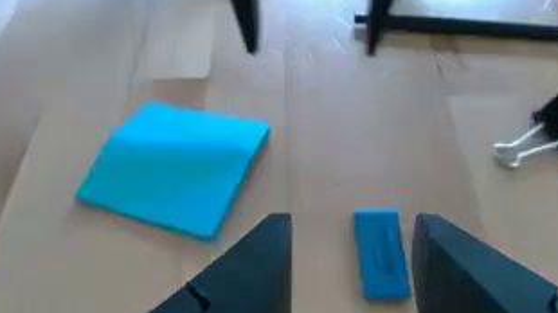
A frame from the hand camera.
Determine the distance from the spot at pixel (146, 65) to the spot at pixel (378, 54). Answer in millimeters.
145 millimeters.
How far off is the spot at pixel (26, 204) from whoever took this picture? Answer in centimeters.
29.6 centimeters.
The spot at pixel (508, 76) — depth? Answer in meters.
0.348 meters.
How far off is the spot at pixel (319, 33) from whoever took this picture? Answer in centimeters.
38.2 centimeters.
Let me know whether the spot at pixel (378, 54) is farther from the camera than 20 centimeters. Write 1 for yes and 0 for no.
1
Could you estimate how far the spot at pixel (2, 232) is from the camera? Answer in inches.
11.2 inches.
